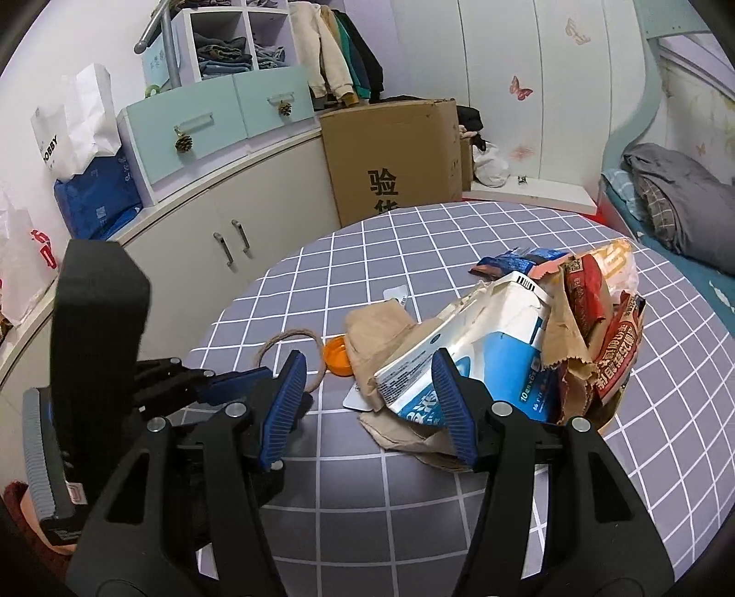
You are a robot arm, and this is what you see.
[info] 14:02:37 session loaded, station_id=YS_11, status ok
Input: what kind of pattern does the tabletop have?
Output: it has a grid of white lines on a grey background.
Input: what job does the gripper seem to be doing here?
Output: clearing rubbish off a table
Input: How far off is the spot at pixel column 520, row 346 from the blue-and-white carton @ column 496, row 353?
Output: 14 millimeters
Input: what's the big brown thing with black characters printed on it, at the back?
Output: it's a large cardboard box.
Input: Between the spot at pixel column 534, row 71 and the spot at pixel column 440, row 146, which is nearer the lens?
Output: the spot at pixel column 440, row 146
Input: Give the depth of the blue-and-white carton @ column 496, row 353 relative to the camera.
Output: 124 millimeters
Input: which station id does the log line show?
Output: the station id in the log is YS_11.
